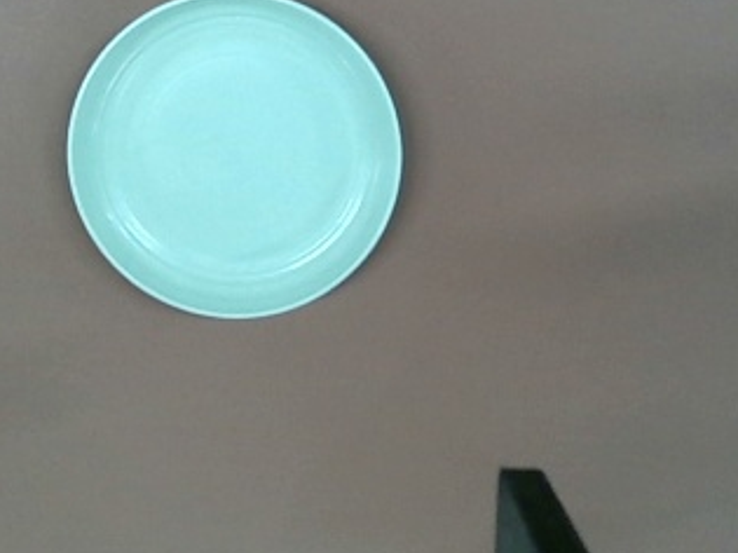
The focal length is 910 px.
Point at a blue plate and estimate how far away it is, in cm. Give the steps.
Pixel: (233, 125)
Edge pixels: (117, 36), (351, 270)
Span in the image = sqrt((351 - 117)**2 + (270 - 36)**2) = 331 px
Physical span ~ 19.7 cm
Depth = focal length * physical span / span in the image = 910 * 19.7 / 331 = 54.2 cm
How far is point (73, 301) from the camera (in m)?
0.58
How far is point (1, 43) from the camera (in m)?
0.55
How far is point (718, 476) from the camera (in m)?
0.60
